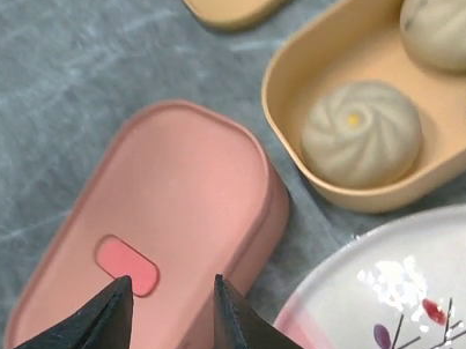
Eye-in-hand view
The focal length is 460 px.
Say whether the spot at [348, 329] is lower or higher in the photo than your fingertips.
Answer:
lower
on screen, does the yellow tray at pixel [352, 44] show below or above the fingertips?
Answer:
above
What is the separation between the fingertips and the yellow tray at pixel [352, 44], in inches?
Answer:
7.5
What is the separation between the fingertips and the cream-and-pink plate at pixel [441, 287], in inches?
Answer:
5.6
